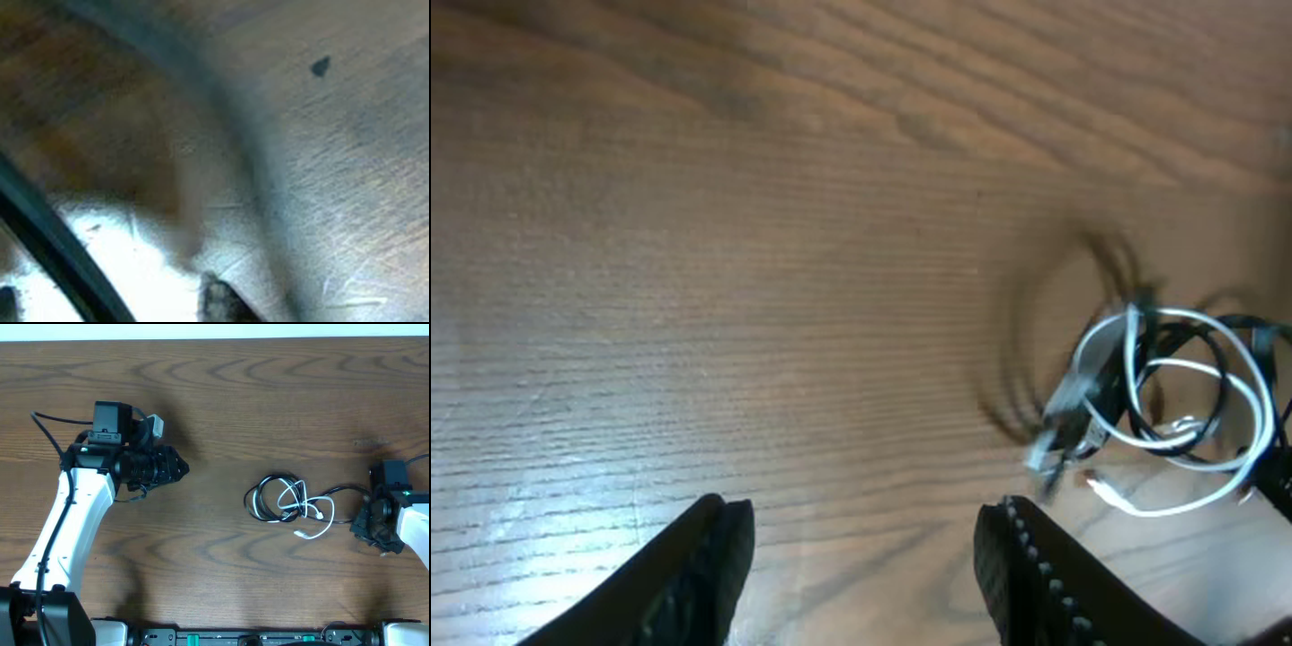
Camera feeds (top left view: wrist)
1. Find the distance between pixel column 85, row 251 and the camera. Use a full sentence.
The distance between the lens and pixel column 85, row 251 is 101 mm.
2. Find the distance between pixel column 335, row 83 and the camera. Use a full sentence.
The distance between the lens and pixel column 335, row 83 is 102 mm.
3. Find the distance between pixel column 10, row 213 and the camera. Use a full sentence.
The distance between the lens and pixel column 10, row 213 is 93 mm.
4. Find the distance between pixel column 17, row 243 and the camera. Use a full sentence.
The distance between the lens and pixel column 17, row 243 is 99 mm.
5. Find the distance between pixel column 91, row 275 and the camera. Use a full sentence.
The distance between the lens and pixel column 91, row 275 is 97 mm.
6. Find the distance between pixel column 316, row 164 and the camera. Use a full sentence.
The distance between the lens and pixel column 316, row 164 is 107 mm.
